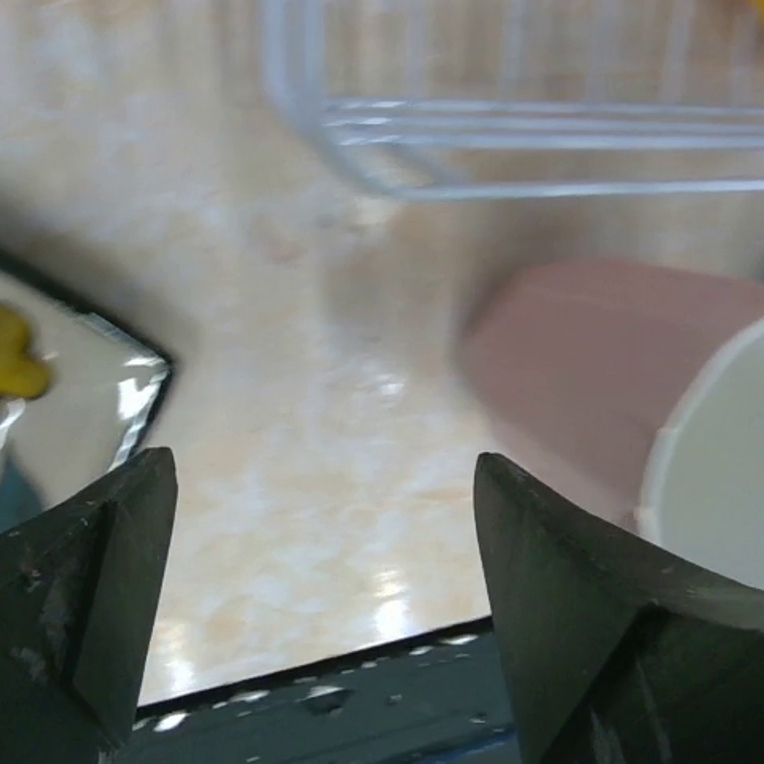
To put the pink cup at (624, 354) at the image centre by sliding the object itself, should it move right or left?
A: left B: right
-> A
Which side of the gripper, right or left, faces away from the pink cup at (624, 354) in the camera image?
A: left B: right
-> A
